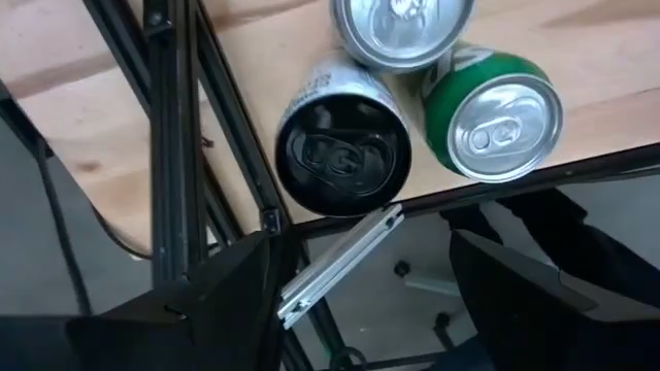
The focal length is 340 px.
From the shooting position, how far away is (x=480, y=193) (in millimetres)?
329

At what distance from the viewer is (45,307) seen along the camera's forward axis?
172.4 centimetres

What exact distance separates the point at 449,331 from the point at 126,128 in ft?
5.957

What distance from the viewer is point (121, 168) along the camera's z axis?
32.4 cm

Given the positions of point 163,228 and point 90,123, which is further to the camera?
point 90,123

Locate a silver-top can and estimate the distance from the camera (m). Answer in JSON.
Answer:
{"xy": [404, 26], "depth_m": 0.144}

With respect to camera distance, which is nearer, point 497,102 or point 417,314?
point 497,102

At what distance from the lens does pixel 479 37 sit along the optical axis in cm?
25.7

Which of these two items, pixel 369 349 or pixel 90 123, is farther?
pixel 369 349

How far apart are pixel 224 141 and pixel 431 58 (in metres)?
0.212

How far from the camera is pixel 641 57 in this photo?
0.260 metres

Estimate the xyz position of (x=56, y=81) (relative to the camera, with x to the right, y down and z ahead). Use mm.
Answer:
(-235, -91, 282)

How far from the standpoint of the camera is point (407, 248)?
1.459 meters

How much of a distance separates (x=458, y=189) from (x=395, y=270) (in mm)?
1255

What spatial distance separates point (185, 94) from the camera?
19.5 cm

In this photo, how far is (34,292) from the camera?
166.8cm

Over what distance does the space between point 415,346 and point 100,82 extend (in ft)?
6.264

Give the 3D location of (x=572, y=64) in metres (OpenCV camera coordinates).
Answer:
(0.193, -0.099, 0.264)

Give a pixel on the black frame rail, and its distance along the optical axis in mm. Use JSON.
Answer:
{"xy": [170, 134], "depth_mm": 187}
